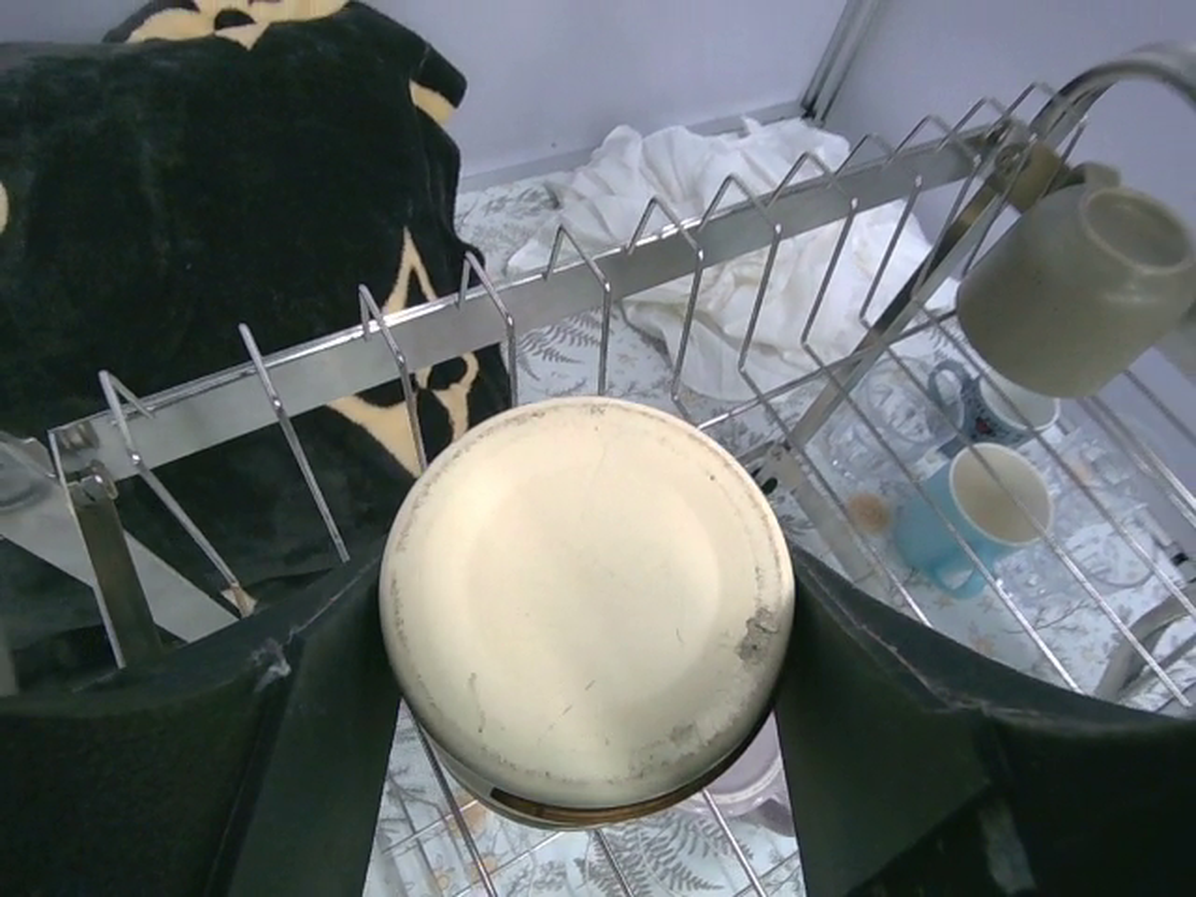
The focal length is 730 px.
In this photo, of the mug seen at x=1090, y=279 and the light blue cup seen at x=974, y=499, the one closer to the camera is the mug.
Measured across, the light blue cup seen at x=974, y=499 comes to eight centimetres.
The vector from the light blue cup seen at x=974, y=499 to the cloth seen at x=675, y=167 has a length of forty-four centimetres.
Of the pair the cloth seen at x=675, y=167 and the rack bar seen at x=197, y=415, the one farther out is the cloth.
